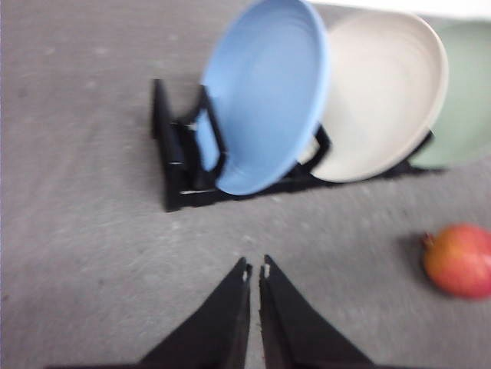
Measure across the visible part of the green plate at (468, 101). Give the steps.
Physical size ≈ 19.2 cm
Opposite edges: (449, 24), (449, 164)
Size in pixels = 164 - 24 = 140 px
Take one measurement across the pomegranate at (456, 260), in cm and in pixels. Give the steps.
Physical size ≈ 7.7 cm
Opposite edges: (456, 224), (456, 297)
Size in pixels = 297 - 224 = 73 px
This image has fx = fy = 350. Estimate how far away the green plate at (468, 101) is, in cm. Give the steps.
Distance from the camera = focal length * physical size / size in pixels = 350 * 19.2 / 140 = 48.0 cm
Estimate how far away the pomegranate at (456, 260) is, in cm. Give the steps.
Distance from the camera = focal length * physical size / size in pixels = 350 * 7.7 / 73 = 36.9 cm
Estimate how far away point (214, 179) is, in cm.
37.2
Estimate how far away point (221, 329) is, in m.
0.080
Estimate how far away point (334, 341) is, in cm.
7.6
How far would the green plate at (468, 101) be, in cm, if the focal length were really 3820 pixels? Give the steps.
Distance from the camera = focal length * physical size / size in pixels = 3820 * 19.2 / 140 = 523.9 cm
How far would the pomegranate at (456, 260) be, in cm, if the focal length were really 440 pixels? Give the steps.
Distance from the camera = focal length * physical size / size in pixels = 440 * 7.7 / 73 = 46.4 cm
